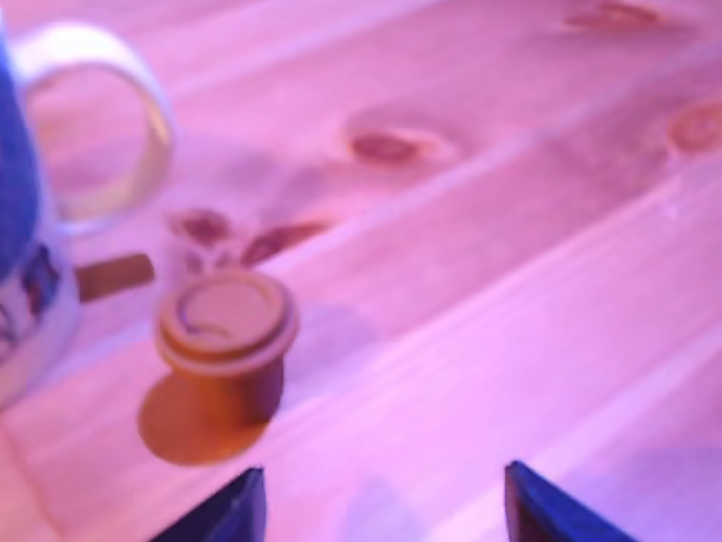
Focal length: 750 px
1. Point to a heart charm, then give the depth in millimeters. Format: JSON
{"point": null, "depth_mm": null}
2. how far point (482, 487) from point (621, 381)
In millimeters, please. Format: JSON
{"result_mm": 47}
